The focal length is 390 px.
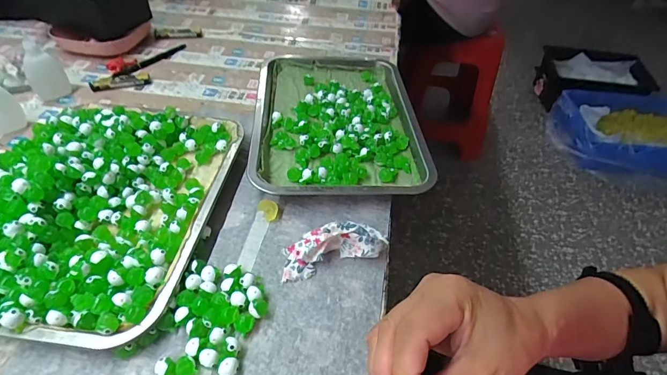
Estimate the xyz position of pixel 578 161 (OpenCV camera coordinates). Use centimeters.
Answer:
(82.4, -8.7, 130.7)

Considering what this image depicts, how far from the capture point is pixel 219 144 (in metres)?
0.47

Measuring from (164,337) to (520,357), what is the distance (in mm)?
266

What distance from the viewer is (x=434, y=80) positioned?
1.22 metres

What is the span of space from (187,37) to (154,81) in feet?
0.42

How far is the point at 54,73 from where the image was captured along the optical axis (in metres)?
0.53

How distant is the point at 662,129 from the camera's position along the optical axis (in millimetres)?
1416

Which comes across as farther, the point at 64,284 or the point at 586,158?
the point at 586,158

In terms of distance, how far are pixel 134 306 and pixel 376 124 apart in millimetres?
337

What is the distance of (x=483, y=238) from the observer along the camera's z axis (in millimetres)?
1179

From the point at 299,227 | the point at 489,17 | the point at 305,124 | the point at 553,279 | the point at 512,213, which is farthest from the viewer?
the point at 512,213

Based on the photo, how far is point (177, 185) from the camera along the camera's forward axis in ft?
1.41

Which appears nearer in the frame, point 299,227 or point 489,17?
point 299,227

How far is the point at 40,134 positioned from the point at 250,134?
0.761 ft

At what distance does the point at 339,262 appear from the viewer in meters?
0.37

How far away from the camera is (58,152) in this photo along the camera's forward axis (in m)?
0.41

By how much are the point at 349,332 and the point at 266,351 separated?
69mm

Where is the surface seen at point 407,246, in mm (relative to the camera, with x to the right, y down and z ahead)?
(223, 178, 1177)

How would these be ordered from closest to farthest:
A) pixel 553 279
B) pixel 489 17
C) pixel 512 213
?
pixel 489 17, pixel 553 279, pixel 512 213

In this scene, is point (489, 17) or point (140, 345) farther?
point (489, 17)

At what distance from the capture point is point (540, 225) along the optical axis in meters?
1.21

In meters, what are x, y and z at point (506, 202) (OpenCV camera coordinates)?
(0.557, 0.049, 1.255)

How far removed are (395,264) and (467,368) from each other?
0.92 meters
